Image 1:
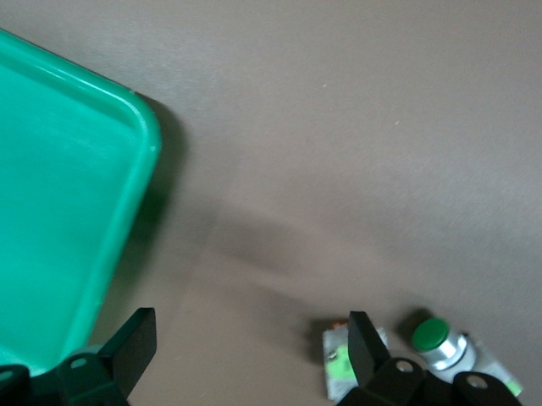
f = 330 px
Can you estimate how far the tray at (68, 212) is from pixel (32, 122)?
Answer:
around 62 millimetres
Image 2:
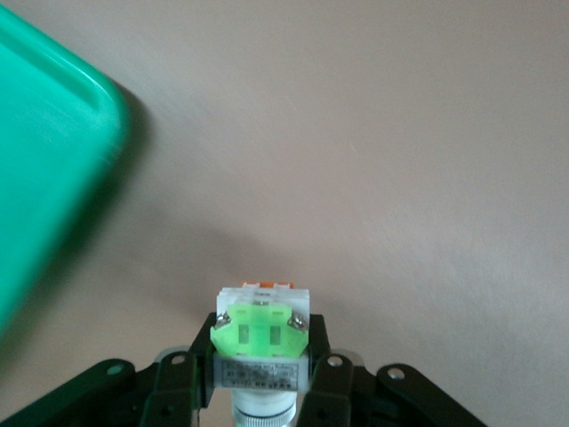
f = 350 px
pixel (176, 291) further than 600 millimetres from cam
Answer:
no
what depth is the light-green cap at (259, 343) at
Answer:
around 125 millimetres
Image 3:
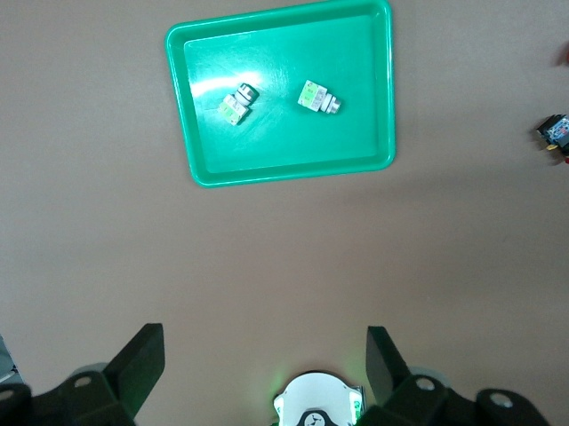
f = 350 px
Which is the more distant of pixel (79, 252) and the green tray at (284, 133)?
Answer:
pixel (79, 252)
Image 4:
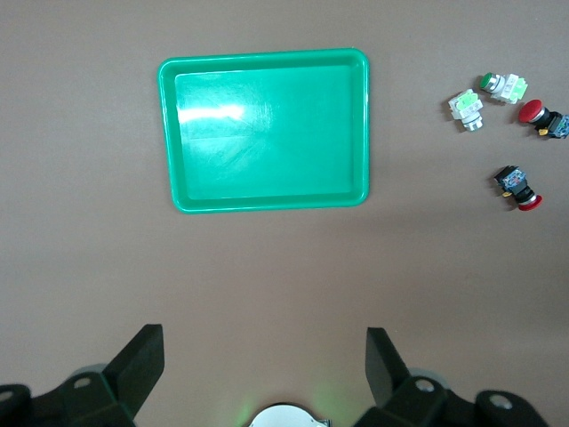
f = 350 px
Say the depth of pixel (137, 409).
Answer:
around 125 millimetres
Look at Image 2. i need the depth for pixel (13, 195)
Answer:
around 226 millimetres
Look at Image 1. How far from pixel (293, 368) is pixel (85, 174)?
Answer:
around 191 millimetres
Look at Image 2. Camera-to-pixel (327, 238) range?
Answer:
around 220 millimetres
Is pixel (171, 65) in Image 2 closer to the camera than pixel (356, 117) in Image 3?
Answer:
yes
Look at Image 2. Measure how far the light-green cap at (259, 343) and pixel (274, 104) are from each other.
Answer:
around 148 millimetres
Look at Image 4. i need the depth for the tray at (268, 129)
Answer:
around 587 millimetres
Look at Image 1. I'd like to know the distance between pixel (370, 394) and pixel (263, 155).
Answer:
around 145 millimetres
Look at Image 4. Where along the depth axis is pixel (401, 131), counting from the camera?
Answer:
around 590 millimetres
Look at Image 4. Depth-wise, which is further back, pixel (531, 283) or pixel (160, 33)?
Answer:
pixel (531, 283)
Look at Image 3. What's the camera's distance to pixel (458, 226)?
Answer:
around 607 millimetres
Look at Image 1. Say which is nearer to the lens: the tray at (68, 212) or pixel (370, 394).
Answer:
pixel (370, 394)
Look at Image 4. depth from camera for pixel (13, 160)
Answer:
around 597 millimetres
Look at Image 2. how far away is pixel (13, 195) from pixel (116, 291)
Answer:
around 93 millimetres
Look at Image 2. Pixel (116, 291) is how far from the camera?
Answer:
around 227 millimetres
